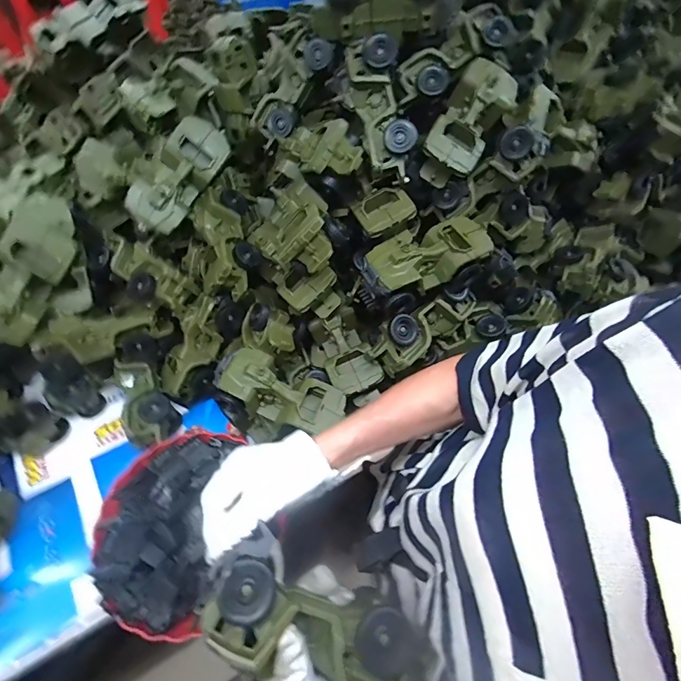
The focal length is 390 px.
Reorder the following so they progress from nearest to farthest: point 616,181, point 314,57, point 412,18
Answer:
1. point 412,18
2. point 314,57
3. point 616,181

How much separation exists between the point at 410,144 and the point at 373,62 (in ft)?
0.42

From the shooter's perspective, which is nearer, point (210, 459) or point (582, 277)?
point (210, 459)

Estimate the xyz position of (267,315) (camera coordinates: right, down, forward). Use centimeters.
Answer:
(-10.6, -3.7, 56.8)

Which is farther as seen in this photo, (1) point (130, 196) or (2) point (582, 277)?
(2) point (582, 277)

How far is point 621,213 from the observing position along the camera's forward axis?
0.68 m

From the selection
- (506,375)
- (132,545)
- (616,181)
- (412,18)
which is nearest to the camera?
(506,375)

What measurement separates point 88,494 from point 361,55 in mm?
746

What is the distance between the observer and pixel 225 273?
54.8 centimetres

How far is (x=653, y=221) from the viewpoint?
71.6 cm

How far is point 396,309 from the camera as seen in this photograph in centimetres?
54.9

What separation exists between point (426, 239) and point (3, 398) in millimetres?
629

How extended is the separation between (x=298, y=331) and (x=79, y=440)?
390 millimetres

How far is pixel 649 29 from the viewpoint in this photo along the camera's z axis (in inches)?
27.41

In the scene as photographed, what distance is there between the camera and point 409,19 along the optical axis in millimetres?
554

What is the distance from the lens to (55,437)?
1.973ft

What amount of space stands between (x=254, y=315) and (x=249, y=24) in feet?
1.90

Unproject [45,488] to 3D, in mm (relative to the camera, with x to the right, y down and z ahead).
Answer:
(-440, 221, 579)

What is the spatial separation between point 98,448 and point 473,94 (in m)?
0.78

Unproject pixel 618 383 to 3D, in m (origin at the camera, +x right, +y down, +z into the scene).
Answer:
(0.148, 0.023, 0.212)

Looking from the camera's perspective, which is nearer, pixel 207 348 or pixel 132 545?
pixel 132 545

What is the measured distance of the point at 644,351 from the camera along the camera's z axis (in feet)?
0.68

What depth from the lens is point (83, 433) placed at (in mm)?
623
